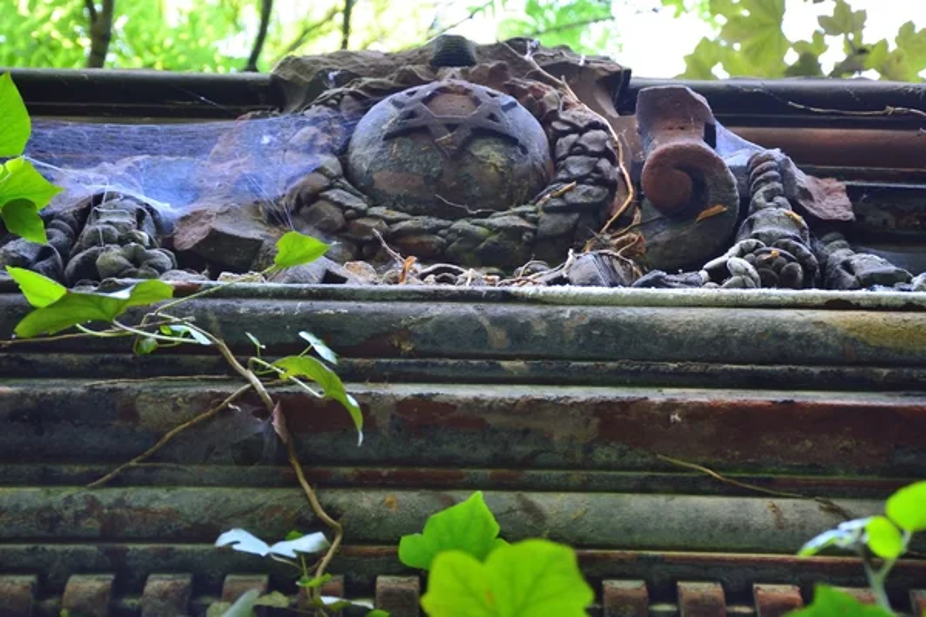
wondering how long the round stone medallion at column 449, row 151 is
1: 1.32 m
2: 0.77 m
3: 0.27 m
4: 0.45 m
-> 3: 0.27 m
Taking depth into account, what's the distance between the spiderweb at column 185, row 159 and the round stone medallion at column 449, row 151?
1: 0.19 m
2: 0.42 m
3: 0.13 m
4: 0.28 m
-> 2: 0.42 m
